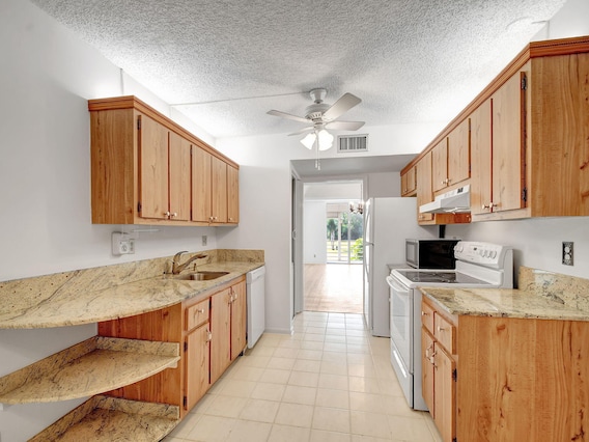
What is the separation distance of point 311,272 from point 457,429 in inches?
266

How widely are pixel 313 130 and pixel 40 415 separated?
289cm

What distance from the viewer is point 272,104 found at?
9.43 ft

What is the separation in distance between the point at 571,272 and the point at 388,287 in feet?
6.91

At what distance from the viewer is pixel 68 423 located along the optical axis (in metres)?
1.68

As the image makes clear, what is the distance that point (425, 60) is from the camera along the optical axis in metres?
2.21

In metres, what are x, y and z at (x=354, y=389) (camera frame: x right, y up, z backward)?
(0.50, -1.44, -2.44)

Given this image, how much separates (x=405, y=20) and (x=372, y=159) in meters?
1.99

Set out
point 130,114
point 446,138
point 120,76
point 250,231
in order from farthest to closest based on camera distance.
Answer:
point 250,231 > point 446,138 > point 120,76 > point 130,114

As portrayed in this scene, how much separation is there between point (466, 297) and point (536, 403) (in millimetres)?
586

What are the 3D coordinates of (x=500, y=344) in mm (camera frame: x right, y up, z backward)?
(1072, -649, -1536)

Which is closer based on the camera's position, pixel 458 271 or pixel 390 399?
pixel 390 399

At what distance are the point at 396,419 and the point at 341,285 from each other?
452 cm

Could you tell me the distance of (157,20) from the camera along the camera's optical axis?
1677 millimetres

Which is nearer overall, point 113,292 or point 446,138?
point 113,292

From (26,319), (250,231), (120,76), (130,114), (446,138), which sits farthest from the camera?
(250,231)

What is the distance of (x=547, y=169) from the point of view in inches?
58.4

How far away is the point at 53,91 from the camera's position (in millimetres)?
1635

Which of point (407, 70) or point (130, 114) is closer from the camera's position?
point (130, 114)

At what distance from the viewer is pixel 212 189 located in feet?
9.72

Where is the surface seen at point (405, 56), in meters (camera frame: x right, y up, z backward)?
(0.82, 1.22, -2.14)

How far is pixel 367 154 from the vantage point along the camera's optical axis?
141 inches

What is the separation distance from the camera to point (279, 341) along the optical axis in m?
3.43
